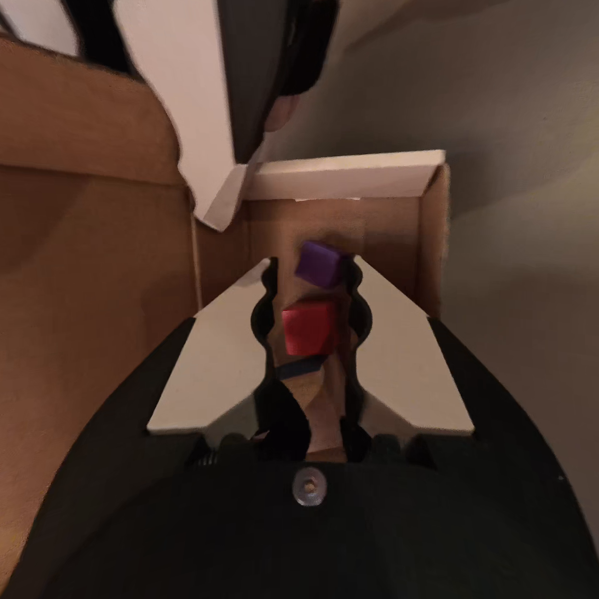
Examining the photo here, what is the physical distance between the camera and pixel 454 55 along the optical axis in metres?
0.127

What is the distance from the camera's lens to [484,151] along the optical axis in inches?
5.17

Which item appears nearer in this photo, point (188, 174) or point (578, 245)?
point (188, 174)

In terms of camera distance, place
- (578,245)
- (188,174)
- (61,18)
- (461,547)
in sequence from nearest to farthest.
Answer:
(461,547) → (61,18) → (188,174) → (578,245)

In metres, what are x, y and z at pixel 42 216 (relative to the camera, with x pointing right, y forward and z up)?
(-0.084, 0.097, 0.028)

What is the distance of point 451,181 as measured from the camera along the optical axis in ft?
0.453

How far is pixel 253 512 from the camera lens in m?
0.048

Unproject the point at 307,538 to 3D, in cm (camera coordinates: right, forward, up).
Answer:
(0.1, 4.5, -3.6)

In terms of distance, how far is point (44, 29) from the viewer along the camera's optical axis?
72 mm

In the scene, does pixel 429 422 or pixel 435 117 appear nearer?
pixel 429 422

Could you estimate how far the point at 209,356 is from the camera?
81mm

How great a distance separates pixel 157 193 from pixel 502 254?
0.536 feet

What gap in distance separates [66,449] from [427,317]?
0.139 m

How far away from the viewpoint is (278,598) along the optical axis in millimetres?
40

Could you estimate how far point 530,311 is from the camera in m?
0.139

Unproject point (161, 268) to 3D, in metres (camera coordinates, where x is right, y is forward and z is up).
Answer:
(-0.058, 0.124, 0.014)

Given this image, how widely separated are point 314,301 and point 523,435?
11.5 cm

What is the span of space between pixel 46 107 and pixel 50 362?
81 mm

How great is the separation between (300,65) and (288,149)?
0.279ft

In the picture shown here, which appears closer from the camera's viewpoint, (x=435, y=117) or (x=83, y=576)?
(x=83, y=576)

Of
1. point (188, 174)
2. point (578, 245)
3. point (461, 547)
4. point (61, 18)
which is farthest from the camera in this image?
point (578, 245)

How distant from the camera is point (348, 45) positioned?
13.9 cm

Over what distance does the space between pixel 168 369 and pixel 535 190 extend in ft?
0.560
